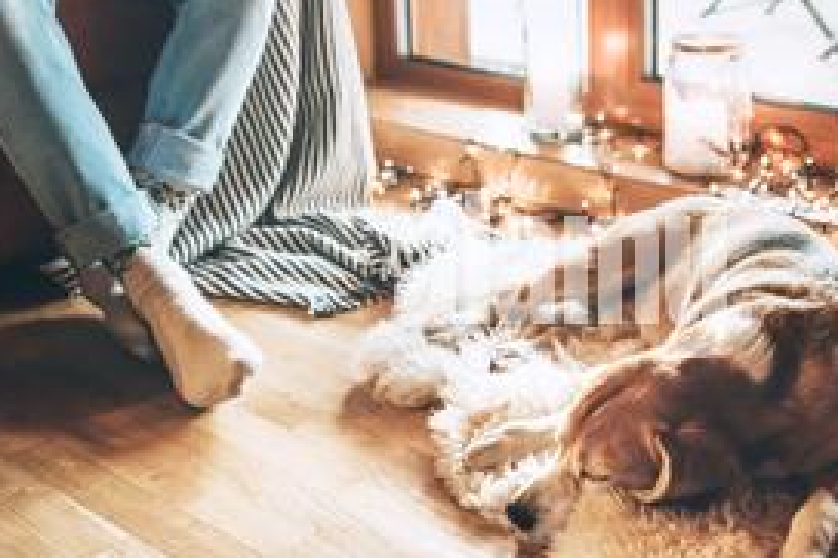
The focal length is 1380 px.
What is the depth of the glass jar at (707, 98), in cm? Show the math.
Endpoints: (706, 35), (706, 178)
True size ≈ 25.6 cm
Apparent size = 178 - 35 = 143 px
Distance from the camera = focal length · true size / apparent size = 1380 · 25.6 / 143 = 247.0 cm
